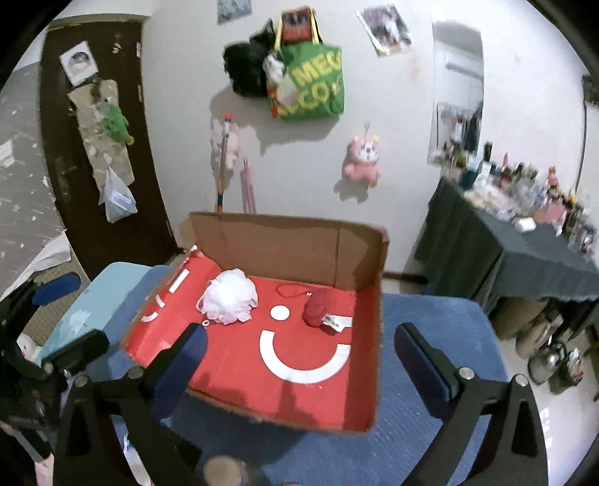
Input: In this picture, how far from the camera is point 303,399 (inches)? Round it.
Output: 10 in
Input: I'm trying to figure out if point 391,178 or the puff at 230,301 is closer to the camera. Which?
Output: the puff at 230,301
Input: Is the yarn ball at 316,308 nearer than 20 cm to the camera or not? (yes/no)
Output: no
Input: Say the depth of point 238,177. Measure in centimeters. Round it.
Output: 125 cm
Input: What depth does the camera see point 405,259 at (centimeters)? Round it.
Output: 135 cm
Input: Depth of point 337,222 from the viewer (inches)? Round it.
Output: 13 in
